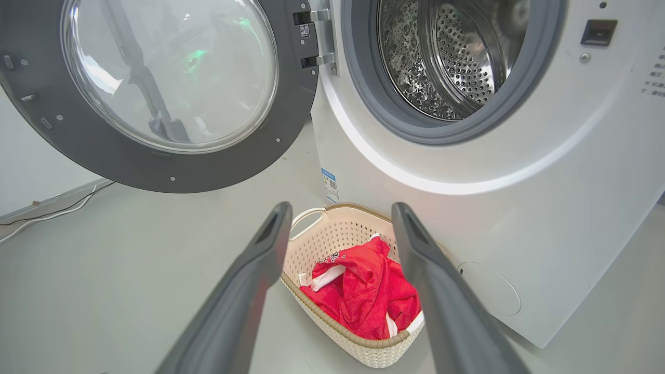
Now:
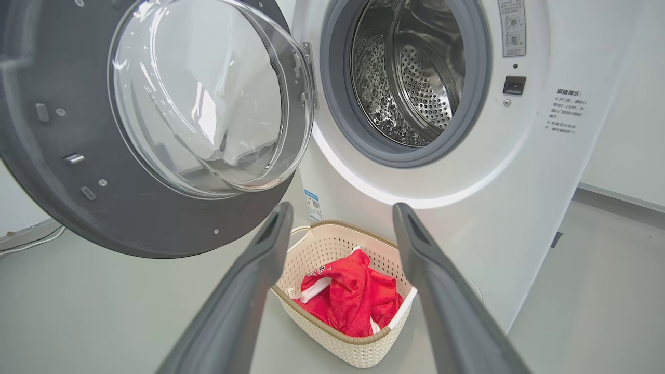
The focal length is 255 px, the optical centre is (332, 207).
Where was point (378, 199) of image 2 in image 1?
[403, 182]
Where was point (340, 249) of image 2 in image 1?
[356, 234]
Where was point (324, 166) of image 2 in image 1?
[343, 142]
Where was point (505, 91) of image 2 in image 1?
[584, 41]
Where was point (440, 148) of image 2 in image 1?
[484, 121]
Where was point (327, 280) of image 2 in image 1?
[341, 268]
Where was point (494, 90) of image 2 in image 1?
[568, 40]
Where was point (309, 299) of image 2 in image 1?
[321, 288]
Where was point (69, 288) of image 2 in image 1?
[87, 259]
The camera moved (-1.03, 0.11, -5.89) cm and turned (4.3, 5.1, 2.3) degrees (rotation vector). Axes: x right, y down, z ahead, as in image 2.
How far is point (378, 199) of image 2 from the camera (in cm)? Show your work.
Same point in image 1: (403, 182)
Lens distortion: small
With the camera's turn undone = (403, 182) rotated by (-4.3, -5.1, -2.3) degrees = (378, 199)
Parallax in x = 378 - 378 = 0 px, too small to triangulate
Depth: about 51.2 cm
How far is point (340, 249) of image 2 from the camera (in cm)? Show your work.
Same point in image 1: (356, 234)
Lens distortion: small
With the camera's turn undone = (356, 234) rotated by (-4.3, -5.1, -2.3) degrees = (335, 253)
Parallax in x = 335 - 340 = -5 px, too small to triangulate
Depth: about 60.6 cm
